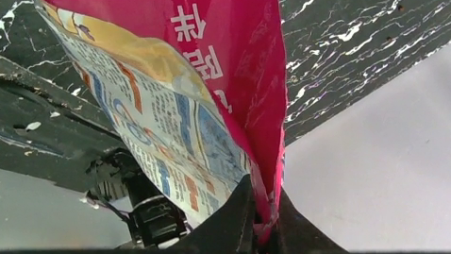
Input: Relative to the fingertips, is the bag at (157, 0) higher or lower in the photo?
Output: Higher.
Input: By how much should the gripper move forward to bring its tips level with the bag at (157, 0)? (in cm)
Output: 8 cm.
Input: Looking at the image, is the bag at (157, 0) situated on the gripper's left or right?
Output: Left.
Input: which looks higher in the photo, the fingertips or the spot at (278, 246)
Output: The fingertips.
